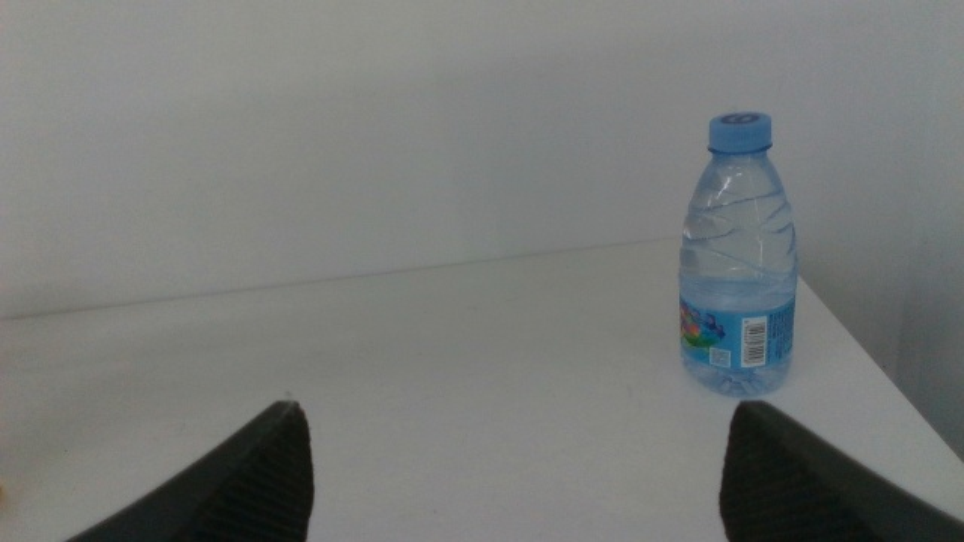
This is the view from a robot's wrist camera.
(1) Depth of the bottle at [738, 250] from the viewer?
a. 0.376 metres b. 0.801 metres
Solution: a
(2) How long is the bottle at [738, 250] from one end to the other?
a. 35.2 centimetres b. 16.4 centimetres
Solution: b
